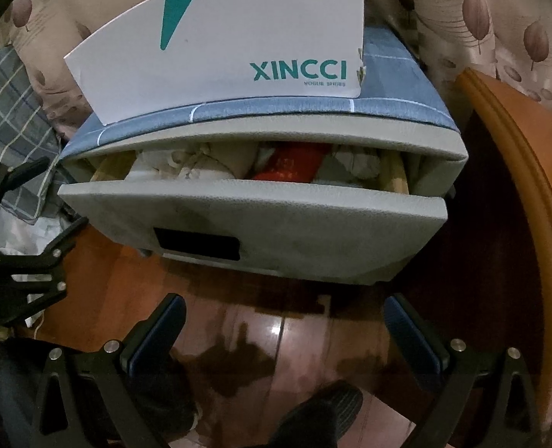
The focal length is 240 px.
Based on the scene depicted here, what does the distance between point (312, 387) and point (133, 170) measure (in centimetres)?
53.2

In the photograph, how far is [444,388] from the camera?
0.139 ft

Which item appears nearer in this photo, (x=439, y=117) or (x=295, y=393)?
(x=439, y=117)

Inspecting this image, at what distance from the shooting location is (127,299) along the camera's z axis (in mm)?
588

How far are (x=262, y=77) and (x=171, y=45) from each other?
0.256 ft

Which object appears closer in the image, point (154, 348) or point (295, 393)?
point (154, 348)

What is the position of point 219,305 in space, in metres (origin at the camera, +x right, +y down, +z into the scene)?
(-0.140, 0.200, 0.554)

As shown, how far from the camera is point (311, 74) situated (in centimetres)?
13.6

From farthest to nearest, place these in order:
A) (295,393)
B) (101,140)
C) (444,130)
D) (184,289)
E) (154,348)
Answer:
1. (184,289)
2. (295,393)
3. (101,140)
4. (444,130)
5. (154,348)

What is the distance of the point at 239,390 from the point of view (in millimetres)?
442

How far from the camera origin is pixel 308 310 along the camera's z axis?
0.519 metres

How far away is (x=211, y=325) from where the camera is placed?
1.736ft

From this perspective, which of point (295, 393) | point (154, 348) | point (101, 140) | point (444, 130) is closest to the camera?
point (154, 348)

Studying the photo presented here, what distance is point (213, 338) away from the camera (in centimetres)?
51.3

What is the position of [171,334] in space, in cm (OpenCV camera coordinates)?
(-4.6, 4.8, 9.0)

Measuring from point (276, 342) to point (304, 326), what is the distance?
0.073m

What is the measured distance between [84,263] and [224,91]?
0.902 metres

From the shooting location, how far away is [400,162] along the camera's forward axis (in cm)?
19.0

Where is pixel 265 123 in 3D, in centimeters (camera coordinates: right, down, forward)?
(-0.7, -6.7, 14.7)

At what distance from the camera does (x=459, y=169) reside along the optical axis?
127 millimetres

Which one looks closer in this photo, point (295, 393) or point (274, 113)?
point (274, 113)

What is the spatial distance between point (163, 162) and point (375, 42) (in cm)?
30.9

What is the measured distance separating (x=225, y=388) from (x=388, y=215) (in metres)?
0.533
